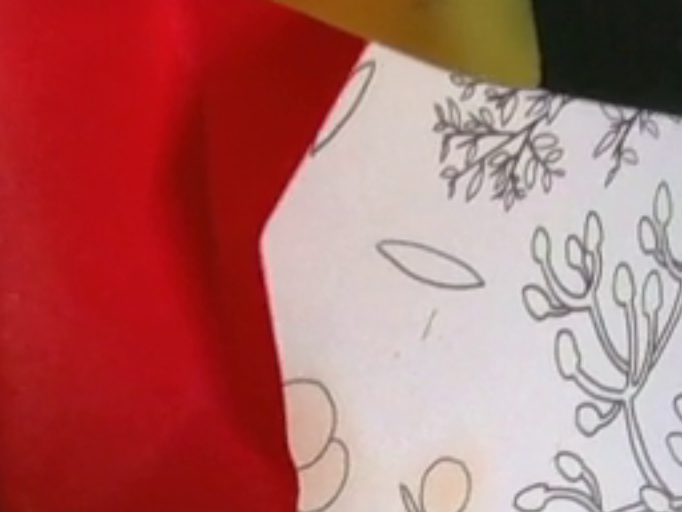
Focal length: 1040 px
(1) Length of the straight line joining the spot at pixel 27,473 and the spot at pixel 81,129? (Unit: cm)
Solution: That's roughly 2.7 cm.
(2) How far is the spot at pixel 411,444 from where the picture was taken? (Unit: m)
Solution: Around 0.104 m.
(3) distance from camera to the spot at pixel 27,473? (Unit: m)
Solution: Approximately 0.078 m.
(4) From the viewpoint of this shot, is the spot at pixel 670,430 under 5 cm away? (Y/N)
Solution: N
